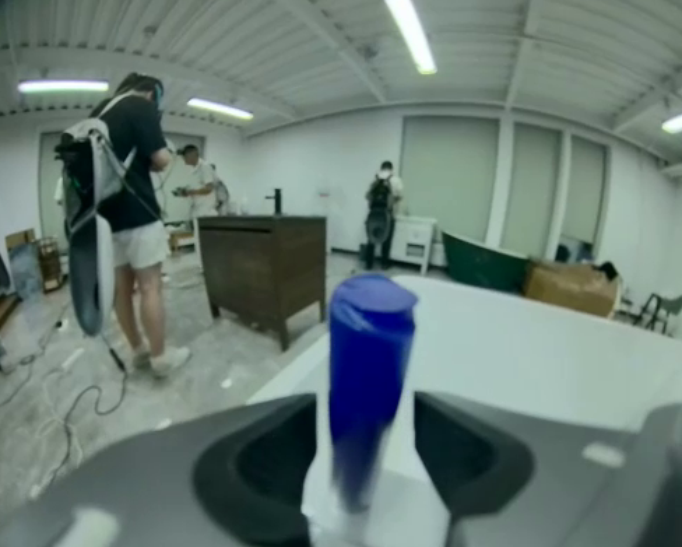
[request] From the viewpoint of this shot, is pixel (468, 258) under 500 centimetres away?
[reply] Yes
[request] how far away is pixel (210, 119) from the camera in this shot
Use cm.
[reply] ~379.5 centimetres
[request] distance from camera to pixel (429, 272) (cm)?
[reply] ~296.1 centimetres
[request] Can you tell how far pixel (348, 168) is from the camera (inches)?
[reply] ~143.7 inches
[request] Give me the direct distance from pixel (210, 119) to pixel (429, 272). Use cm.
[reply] ~547.5 centimetres
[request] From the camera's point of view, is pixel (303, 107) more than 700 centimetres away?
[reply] No
